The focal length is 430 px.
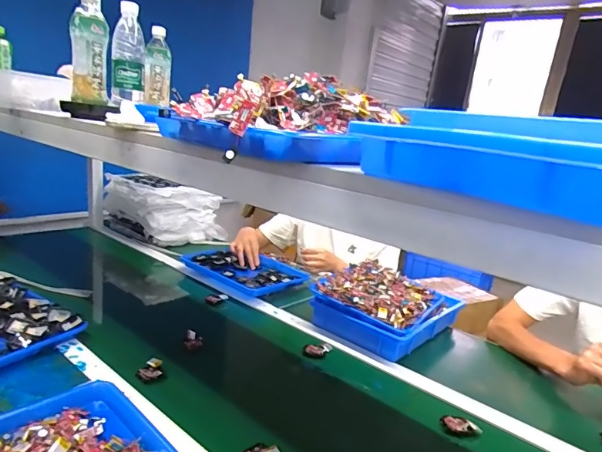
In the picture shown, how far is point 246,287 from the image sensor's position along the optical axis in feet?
3.571

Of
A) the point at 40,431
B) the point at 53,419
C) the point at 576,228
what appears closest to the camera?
the point at 576,228

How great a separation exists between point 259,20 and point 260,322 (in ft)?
6.740

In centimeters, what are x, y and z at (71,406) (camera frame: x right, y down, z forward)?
(-33.7, 26.4, 60.5)

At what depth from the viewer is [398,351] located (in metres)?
0.849

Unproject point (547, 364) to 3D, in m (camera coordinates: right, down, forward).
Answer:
(0.481, 0.272, 0.850)

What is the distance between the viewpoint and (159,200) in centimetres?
134.5

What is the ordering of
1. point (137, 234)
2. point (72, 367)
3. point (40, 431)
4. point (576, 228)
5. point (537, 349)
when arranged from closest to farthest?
point (576, 228), point (40, 431), point (72, 367), point (537, 349), point (137, 234)

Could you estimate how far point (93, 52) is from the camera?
73.4cm

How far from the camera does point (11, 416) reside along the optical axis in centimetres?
56.3

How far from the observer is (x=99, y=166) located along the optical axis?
54.83 inches

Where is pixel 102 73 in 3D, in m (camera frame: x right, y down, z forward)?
(-0.353, -0.269, 0.764)

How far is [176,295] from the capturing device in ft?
4.620

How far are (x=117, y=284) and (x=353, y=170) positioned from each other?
1.392 meters

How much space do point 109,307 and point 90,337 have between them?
264 millimetres

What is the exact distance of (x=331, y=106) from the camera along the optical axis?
1.436ft

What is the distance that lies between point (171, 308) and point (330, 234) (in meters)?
0.843

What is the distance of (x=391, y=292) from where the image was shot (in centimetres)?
101.9

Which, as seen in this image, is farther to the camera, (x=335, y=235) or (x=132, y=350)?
(x=132, y=350)

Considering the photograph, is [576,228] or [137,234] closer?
[576,228]

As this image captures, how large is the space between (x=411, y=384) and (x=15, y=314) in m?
0.765

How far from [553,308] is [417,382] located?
0.431 m

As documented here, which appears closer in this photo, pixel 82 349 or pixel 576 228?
pixel 576 228
